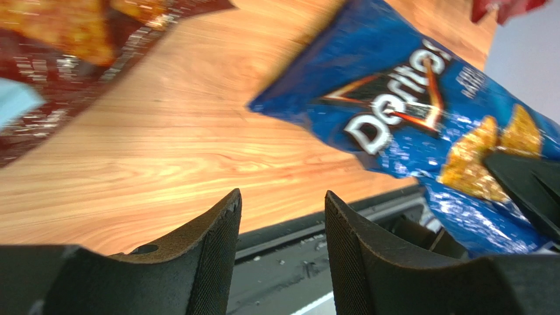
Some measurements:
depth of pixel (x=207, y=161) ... 10.0 inches
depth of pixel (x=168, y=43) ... 8.1 inches
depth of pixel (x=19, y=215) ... 7.1 inches
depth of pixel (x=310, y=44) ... 11.1 inches
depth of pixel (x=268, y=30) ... 10.0 inches
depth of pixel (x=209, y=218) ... 4.1 inches
